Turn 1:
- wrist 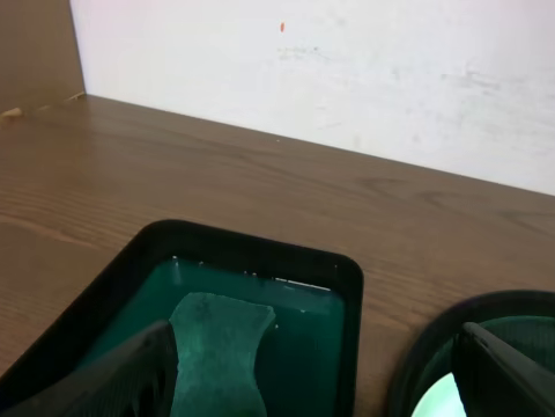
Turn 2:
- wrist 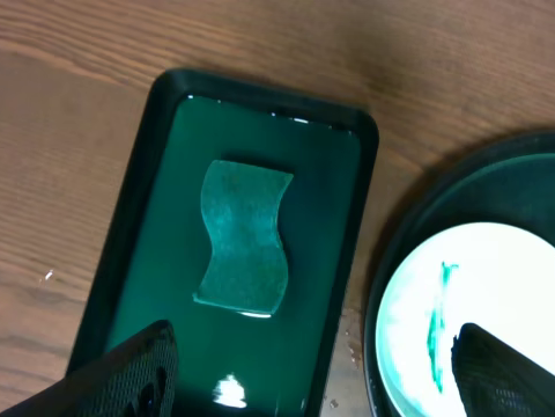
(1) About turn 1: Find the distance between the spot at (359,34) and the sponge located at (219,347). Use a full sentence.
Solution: As the crow flies, the spot at (359,34) to the sponge located at (219,347) is 44.7 cm.
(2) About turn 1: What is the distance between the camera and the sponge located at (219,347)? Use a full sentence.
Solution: The scene depth at the sponge located at (219,347) is 24.3 cm.
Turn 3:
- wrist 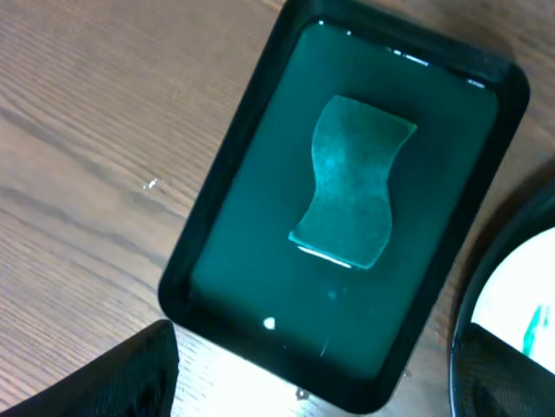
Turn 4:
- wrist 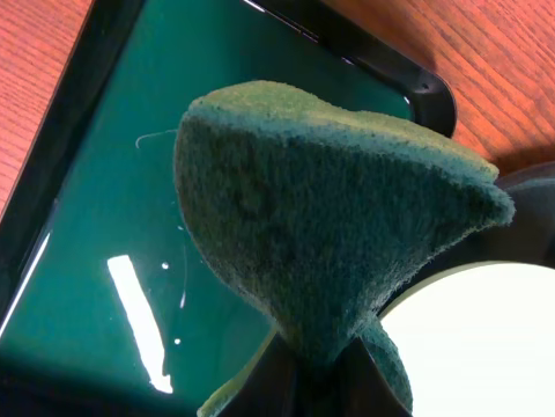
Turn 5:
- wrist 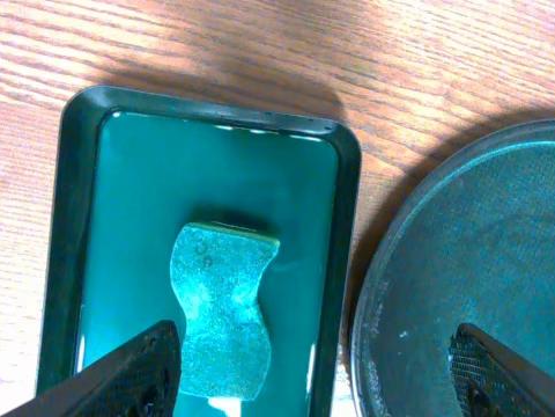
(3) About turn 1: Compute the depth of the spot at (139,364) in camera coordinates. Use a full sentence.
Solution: Looking through the camera, the spot at (139,364) is about 8.1 cm away.
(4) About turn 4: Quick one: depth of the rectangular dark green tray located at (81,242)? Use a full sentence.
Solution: The estimated depth of the rectangular dark green tray located at (81,242) from the camera is 22.4 cm.
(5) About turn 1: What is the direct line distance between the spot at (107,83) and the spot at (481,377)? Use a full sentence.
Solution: A straight line from the spot at (107,83) to the spot at (481,377) would be 72.7 cm long.
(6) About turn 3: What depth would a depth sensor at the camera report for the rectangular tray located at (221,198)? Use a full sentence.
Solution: The rectangular tray located at (221,198) lies at roughly 31.1 cm from the camera.
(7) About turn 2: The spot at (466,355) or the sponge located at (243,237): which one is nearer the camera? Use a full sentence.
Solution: Between the spot at (466,355) and the sponge located at (243,237), the one more in the foreground is the spot at (466,355).
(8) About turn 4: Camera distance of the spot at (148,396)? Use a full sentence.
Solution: The spot at (148,396) appears at a camera distance of 24.8 cm.
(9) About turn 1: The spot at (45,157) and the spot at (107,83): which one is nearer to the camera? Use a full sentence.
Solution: Of the spot at (107,83) and the spot at (45,157), the one nearer the lens is the spot at (45,157).
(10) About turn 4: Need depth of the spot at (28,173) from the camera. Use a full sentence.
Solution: The z-distance from the camera to the spot at (28,173) is 18.3 cm.
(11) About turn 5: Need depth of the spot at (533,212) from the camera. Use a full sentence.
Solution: Along the camera's viewing axis, the spot at (533,212) is 29.7 cm out.
